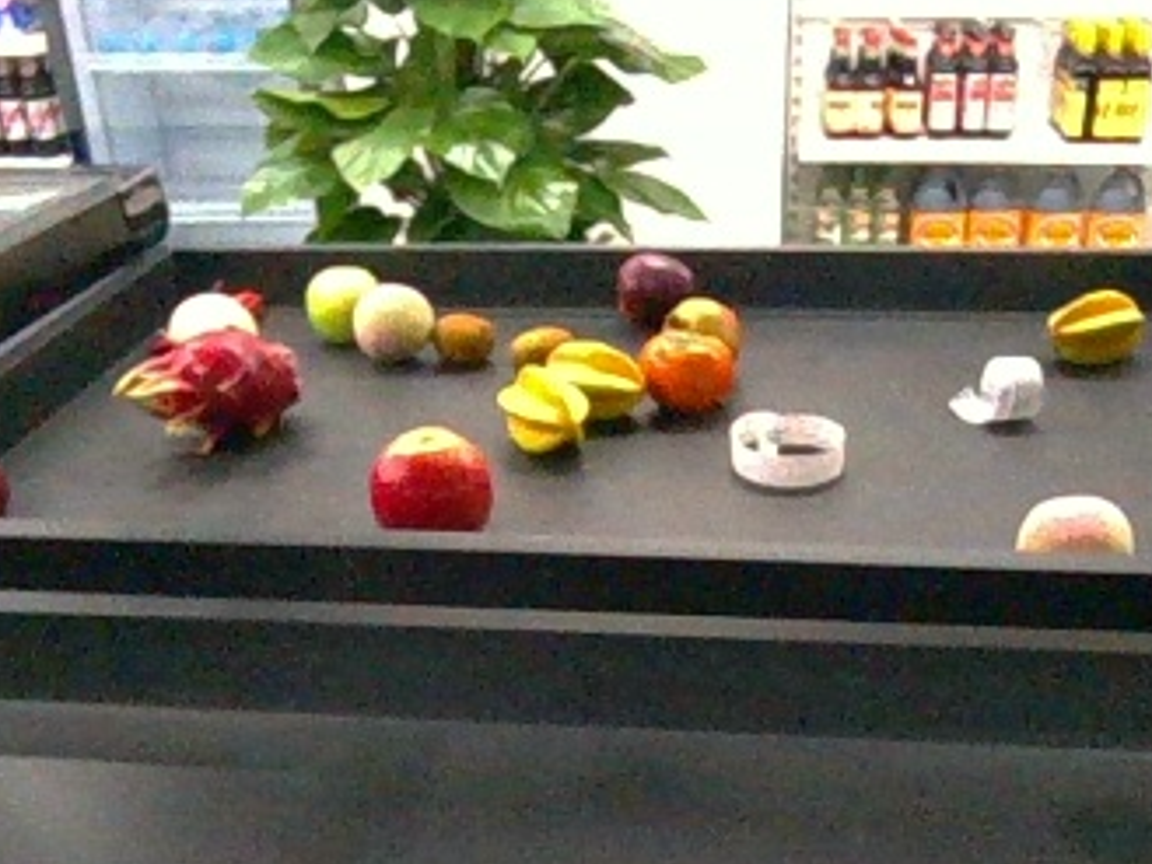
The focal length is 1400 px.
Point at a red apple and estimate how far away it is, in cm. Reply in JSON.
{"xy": [432, 477], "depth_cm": 106.1}
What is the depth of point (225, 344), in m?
1.276
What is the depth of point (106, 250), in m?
1.547
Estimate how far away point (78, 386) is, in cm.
138.9
